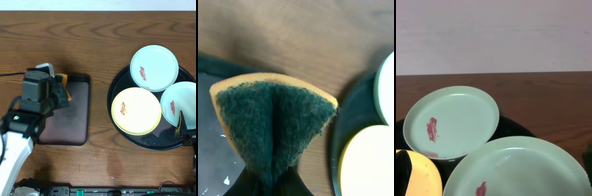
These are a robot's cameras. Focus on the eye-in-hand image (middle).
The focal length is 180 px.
Check if the sponge at column 271, row 128 is closer to camera than the point at column 311, row 52. yes
From the camera's point of view, which is nearer: the point at column 357, row 88 or the point at column 337, row 169? the point at column 337, row 169
Estimate how far from the lens the point at column 279, row 183 is. 0.069 m
Work out how far the point at column 275, row 131 is from the camera's viewpoint. 0.075 m
ok so the point at column 345, row 77 and the point at column 255, row 25, which one is further away from the camera in this shot the point at column 345, row 77
Now find how far the sponge at column 271, row 128 is from the point at column 311, row 52. 0.276 m
